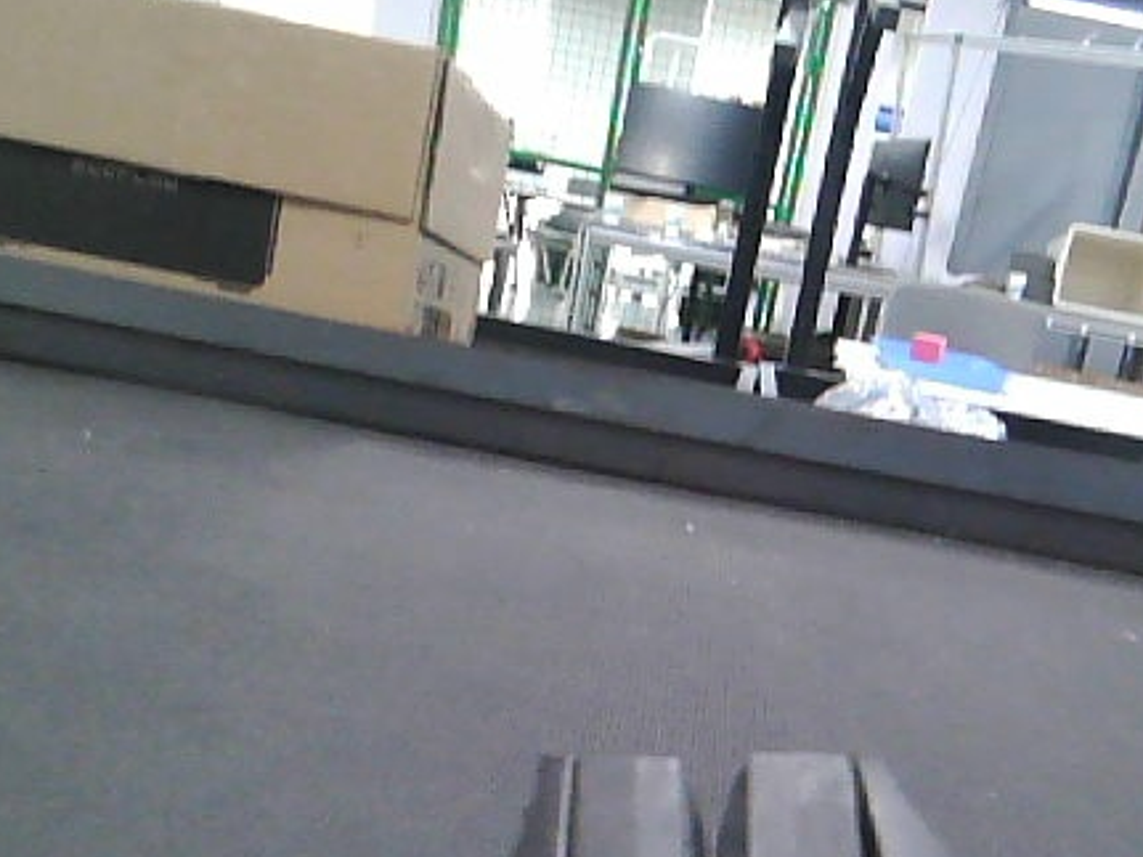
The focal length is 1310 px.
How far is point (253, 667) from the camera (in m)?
0.589
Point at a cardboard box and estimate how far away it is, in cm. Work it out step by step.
Position in the image: (112, 128)
Edges: (139, 280), (195, 4)
Size in the image = √((195 - 139)² + (280 - 4)²) = 282 px
True size ≈ 22.0 cm
Distance from the camera = focal length × true size / size in the image = 1310 × 22.0 / 282 = 102.2 cm
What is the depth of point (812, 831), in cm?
10.1
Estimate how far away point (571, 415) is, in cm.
107.6
